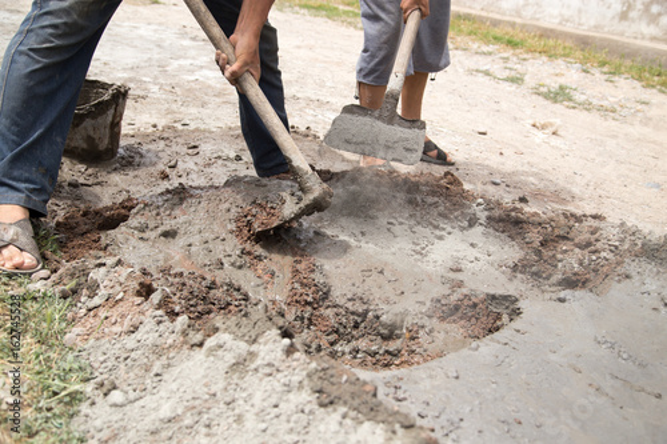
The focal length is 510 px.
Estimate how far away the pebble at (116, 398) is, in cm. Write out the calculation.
Edges: (106, 398), (127, 398)
Real span ≈ 6.5 cm
Span in pixels = 127 − 106 = 21 px
Depth = focal length × real span ÷ span in pixels = 510 × 6.5 ÷ 21 = 157.9 cm
